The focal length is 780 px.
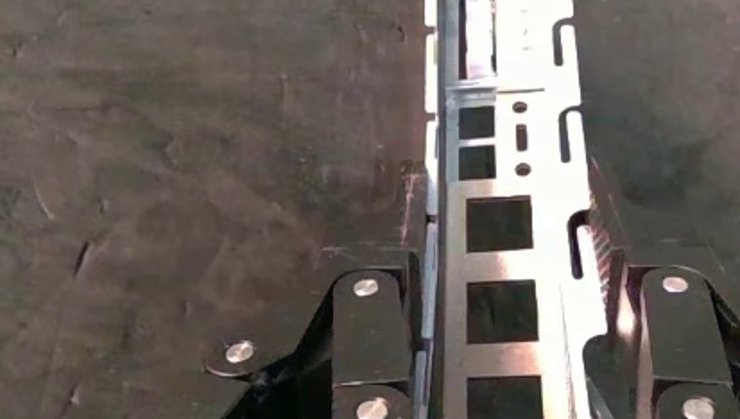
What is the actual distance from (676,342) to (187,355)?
0.300 feet

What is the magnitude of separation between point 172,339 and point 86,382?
0.053 ft

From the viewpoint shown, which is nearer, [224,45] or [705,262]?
[705,262]

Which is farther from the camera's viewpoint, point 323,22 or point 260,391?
point 323,22

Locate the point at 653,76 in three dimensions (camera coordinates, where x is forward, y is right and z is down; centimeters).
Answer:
(23.7, 9.0, -4.2)

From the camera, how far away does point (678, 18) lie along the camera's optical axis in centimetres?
25.2

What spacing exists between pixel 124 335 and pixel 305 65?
73 mm

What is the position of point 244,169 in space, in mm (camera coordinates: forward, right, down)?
(169, -26, -9)

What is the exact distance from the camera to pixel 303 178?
17.4 centimetres

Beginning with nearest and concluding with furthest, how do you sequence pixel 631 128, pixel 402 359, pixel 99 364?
pixel 402 359 → pixel 99 364 → pixel 631 128

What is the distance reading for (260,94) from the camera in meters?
0.18

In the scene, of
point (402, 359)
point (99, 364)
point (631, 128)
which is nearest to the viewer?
point (402, 359)

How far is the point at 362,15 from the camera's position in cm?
19.6

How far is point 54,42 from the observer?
0.16 metres

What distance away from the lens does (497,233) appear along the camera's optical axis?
164 mm

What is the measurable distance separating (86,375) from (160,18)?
7.6cm

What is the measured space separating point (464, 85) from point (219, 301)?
0.07m

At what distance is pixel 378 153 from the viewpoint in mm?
184

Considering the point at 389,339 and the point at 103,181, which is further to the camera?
the point at 103,181

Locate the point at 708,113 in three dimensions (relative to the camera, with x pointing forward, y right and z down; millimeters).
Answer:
(243, 111, -31)

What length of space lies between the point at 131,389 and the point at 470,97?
9.3cm

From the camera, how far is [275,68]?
18.0cm

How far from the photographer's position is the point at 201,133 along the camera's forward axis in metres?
0.17
